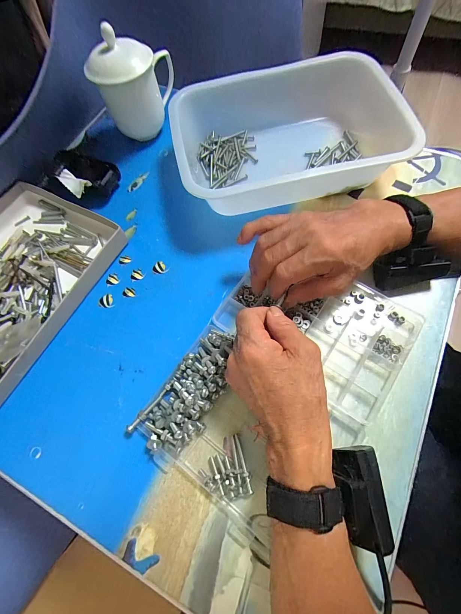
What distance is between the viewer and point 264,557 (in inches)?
9.53

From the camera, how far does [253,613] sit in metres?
0.23

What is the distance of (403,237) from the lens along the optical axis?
0.29m

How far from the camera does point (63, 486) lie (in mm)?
276

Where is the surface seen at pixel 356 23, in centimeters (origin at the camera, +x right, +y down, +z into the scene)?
(51.2, -115.2, 115.0)

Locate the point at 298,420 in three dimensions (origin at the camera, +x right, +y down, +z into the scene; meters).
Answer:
(0.052, 0.087, 0.218)

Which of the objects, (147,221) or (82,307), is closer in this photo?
(82,307)

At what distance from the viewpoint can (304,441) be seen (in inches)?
8.56

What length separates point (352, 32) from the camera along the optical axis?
3.786 feet

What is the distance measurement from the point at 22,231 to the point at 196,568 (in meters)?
0.44

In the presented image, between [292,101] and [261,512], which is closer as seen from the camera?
[261,512]

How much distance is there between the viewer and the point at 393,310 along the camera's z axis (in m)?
0.31

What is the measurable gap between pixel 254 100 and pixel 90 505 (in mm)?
568

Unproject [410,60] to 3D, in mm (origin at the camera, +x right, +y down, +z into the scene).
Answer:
(445, -611, 700)

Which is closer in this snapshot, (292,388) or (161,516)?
(292,388)

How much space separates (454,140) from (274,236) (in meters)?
1.41

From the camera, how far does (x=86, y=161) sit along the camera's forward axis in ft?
1.36

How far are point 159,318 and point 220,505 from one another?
0.662ft

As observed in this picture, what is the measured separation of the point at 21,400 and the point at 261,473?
269 mm

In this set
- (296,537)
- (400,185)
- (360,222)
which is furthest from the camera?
(400,185)

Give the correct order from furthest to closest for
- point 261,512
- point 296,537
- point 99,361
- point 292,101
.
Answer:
1. point 292,101
2. point 99,361
3. point 261,512
4. point 296,537

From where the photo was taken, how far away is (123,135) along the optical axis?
45.5 cm

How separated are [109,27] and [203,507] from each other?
553mm
